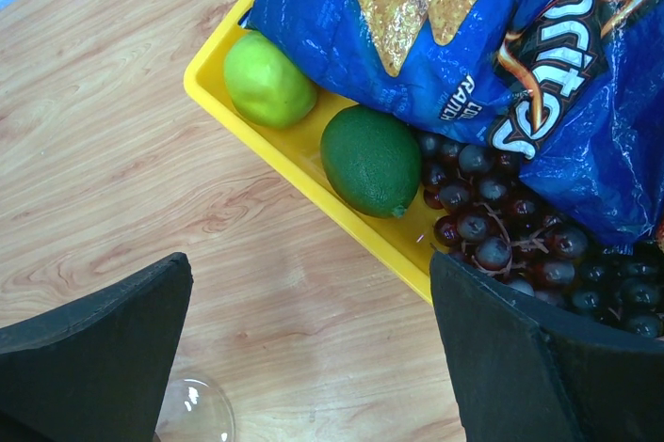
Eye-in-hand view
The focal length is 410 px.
<question>Sideways adjustment for the green apple?</question>
<answer>Left 22 mm</answer>
<question>What is the lateral distance, with direction, from the gripper tips to the yellow plastic tray at (204, 86)?</question>
<answer>Left 76 mm</answer>
<question>how far are the fingertips from the glossy blue crinkled snack bag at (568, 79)?</question>
<answer>161 mm</answer>
<question>How far does the camera sit from the green apple?</question>
<answer>283 mm</answer>
